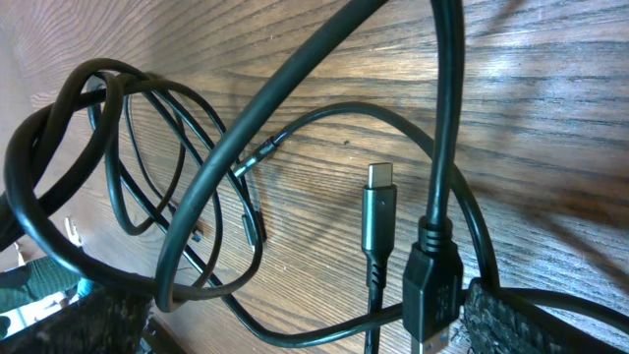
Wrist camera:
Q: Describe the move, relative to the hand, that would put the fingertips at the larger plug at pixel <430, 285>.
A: 32 mm to the right, 10 mm up and 7 mm back
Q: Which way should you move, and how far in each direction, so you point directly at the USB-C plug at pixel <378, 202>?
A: 21 mm to the right and 22 mm up
